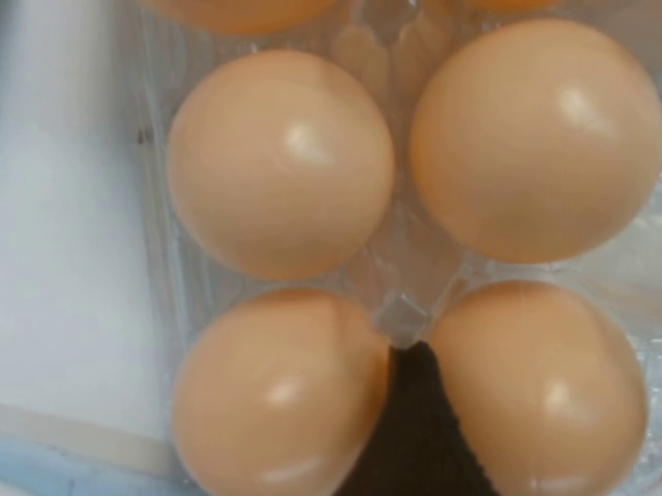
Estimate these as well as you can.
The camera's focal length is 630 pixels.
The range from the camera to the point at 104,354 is 20.1 cm.
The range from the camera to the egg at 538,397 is 11.2 cm.
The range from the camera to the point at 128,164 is 18.5 cm.
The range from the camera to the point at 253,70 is 12.4 cm.
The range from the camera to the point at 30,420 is 20.9 cm.
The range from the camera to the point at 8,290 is 20.1 cm.
